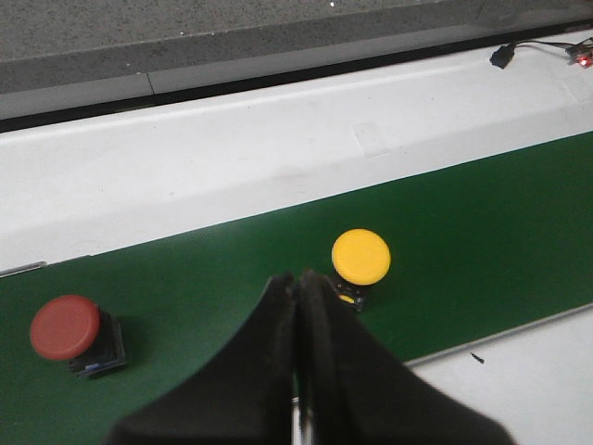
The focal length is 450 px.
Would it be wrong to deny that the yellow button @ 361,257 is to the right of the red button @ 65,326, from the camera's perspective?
Yes.
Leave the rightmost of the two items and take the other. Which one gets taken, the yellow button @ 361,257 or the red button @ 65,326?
The red button.
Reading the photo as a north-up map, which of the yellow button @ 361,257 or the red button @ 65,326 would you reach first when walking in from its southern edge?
The red button.
